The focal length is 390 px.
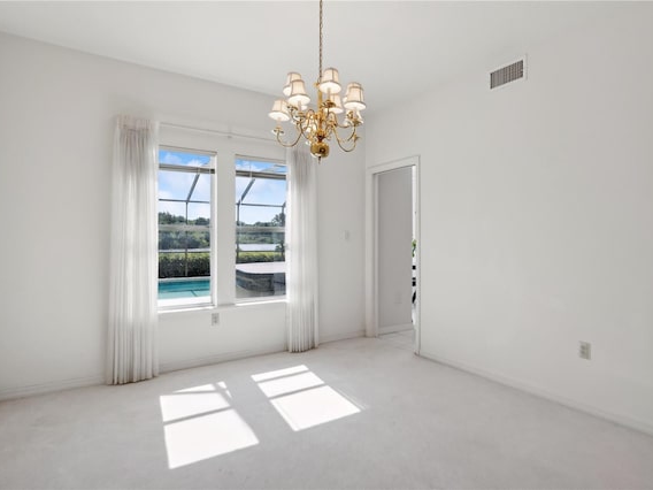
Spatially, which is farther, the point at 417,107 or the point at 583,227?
the point at 417,107

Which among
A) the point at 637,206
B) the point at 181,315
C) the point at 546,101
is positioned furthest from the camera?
the point at 181,315

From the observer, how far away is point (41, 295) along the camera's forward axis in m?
3.35

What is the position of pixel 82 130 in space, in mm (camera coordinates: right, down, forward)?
(-2172, -1019, 3513)

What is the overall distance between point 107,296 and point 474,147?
12.3 ft

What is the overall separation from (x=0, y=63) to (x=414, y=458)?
4271mm

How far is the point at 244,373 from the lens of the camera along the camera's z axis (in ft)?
12.4

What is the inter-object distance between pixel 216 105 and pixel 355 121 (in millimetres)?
2346

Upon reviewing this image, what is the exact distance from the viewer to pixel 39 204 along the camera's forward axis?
3335 mm

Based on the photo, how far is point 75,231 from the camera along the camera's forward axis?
3473 mm

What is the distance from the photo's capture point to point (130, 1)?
2.82 meters

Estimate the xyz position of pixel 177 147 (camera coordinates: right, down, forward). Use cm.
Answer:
(-152, -99, 400)

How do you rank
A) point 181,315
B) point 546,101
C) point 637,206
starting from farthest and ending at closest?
1. point 181,315
2. point 546,101
3. point 637,206

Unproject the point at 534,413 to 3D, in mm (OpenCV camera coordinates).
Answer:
(1554, 1260, 2849)

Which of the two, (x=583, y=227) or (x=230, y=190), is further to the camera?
(x=230, y=190)

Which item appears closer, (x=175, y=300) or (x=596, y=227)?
(x=596, y=227)

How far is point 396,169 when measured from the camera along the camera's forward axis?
485 centimetres

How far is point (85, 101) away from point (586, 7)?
13.5 feet

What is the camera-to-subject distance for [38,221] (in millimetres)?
3329

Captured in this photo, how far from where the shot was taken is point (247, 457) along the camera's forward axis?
7.59 ft

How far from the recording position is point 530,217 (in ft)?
10.7

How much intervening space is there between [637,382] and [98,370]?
4335mm

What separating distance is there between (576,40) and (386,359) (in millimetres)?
3356
